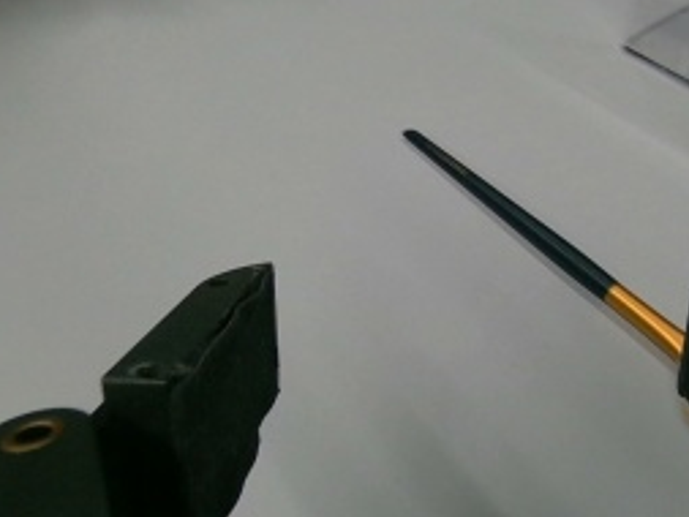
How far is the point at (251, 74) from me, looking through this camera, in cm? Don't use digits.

thirty centimetres

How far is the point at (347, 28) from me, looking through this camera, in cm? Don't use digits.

thirty-one centimetres

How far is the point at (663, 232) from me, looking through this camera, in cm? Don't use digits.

nineteen centimetres

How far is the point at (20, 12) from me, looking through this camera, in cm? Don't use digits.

thirty-eight centimetres

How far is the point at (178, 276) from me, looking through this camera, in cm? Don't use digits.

twenty-three centimetres

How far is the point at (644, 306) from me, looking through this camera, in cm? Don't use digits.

seventeen centimetres

